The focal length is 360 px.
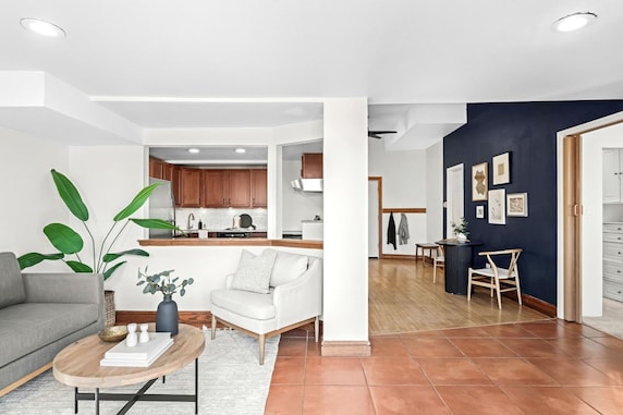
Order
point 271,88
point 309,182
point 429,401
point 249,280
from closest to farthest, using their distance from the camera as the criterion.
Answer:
point 429,401
point 271,88
point 249,280
point 309,182

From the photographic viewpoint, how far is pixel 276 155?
4.31 meters

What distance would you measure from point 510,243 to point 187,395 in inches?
180

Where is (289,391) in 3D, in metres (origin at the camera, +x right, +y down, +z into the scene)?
(-0.16, 1.30, 2.54)

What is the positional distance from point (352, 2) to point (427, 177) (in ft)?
24.4

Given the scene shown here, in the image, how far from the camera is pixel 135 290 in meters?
4.27

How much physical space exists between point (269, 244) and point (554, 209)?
3354 millimetres

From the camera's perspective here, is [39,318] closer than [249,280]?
Yes

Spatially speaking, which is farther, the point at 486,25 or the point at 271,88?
the point at 271,88

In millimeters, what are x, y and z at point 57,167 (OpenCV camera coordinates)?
(-2854, -451, 4084)

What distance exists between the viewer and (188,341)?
91.6 inches

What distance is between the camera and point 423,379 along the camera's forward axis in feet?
8.79

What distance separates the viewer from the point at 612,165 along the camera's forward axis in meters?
4.92

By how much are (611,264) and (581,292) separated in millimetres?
1400

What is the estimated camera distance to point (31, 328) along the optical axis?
2463mm

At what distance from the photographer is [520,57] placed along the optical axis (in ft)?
7.97

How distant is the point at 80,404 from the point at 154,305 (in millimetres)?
1896

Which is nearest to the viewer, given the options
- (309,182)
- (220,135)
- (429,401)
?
(429,401)

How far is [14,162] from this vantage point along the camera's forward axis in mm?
3505

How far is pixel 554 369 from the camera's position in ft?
9.23

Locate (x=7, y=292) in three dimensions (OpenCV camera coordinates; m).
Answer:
(-2.45, 0.69, 2.92)

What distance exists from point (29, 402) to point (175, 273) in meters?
1.97

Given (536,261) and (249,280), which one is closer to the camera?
(249,280)
